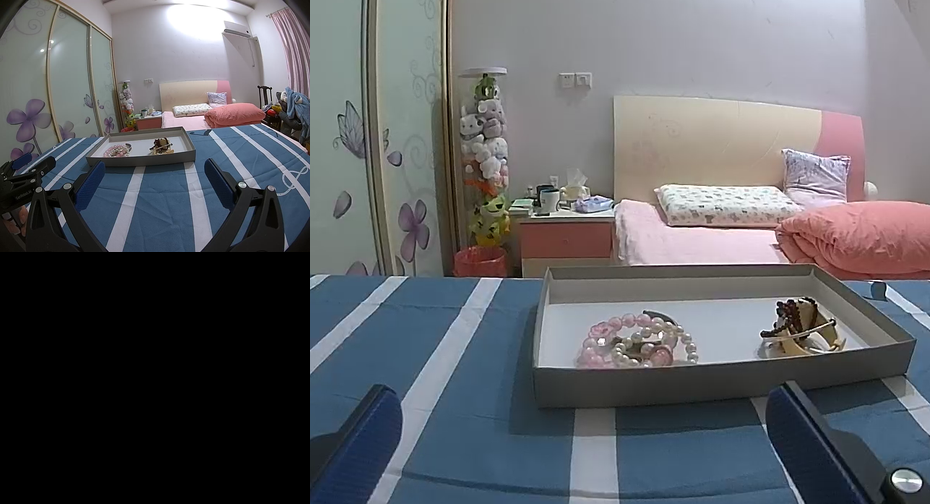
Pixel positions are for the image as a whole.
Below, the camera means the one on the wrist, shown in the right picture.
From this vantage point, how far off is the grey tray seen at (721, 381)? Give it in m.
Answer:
0.303 m
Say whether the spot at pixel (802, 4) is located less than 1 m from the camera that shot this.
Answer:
No
